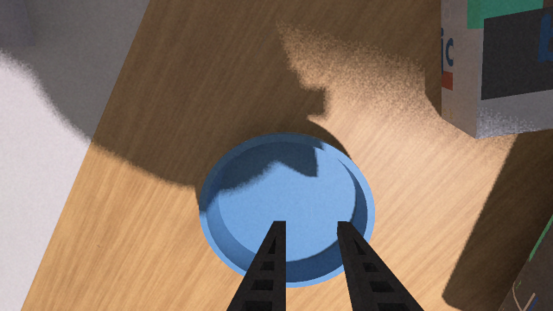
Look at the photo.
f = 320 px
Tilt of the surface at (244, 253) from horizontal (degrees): 73
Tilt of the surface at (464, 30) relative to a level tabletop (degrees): 90
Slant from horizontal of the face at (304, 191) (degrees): 0
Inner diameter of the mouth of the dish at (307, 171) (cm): 7.2
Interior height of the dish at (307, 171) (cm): 1.2
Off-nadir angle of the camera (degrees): 21
